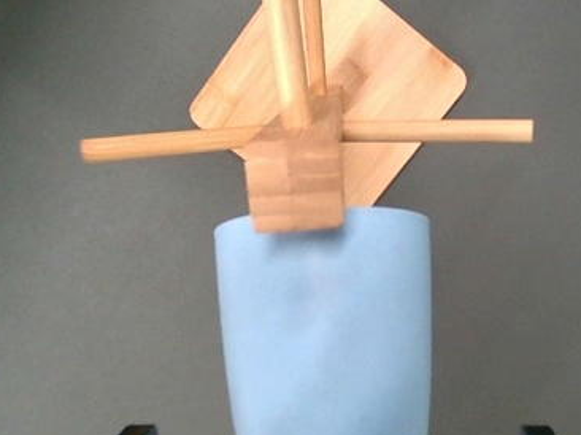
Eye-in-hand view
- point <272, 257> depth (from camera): 187 mm
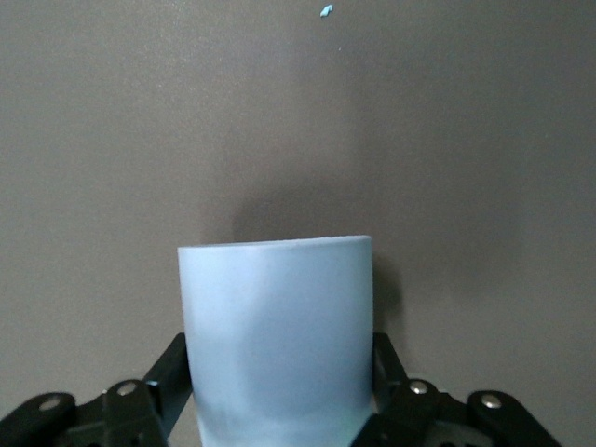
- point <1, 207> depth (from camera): 197 mm
